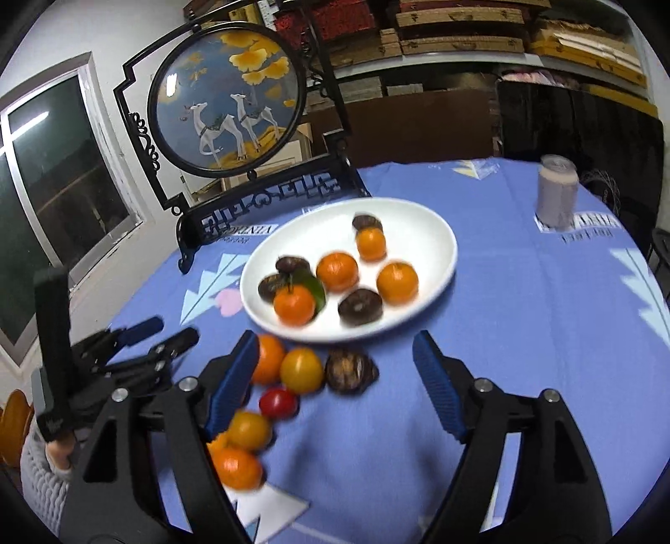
How far back from the lens is the orange seen at (x=268, y=359)? 20.0 cm
Need the closer of the spot at pixel (x=415, y=219) and the tablecloth seen at (x=523, y=334) to the camera. the tablecloth seen at (x=523, y=334)
Next: the spot at pixel (x=511, y=202) or the spot at pixel (x=362, y=139), which is closer to the camera? the spot at pixel (x=511, y=202)
How much further from the lens than the spot at pixel (x=544, y=348) is the spot at pixel (x=142, y=147)? 20.1 cm
Please compute the straight-line distance between the orange seen at (x=268, y=359) and the tablecloth seen at (x=523, y=334). 22.5 cm
What's the distance between the spot at pixel (x=362, y=139) and the spot at pixel (x=415, y=219)? 89.3 cm
